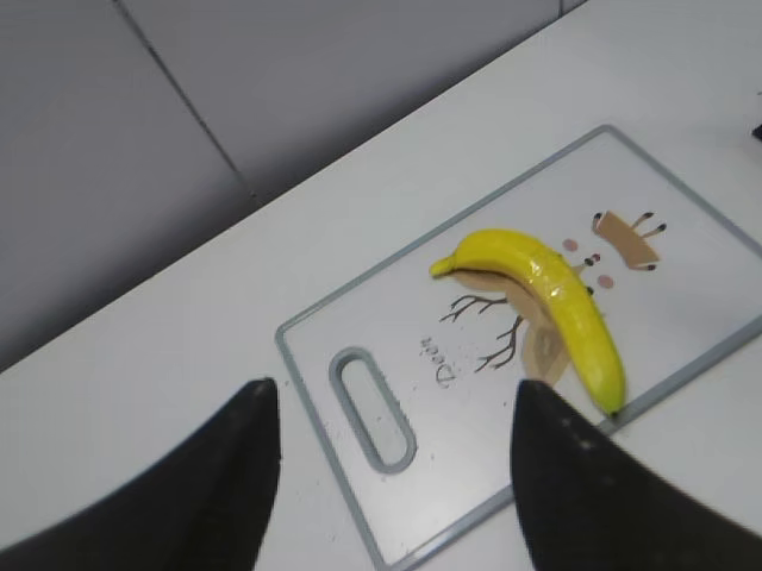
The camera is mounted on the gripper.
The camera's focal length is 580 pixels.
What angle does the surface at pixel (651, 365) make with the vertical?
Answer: roughly 88°
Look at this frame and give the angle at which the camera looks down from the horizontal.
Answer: roughly 57°
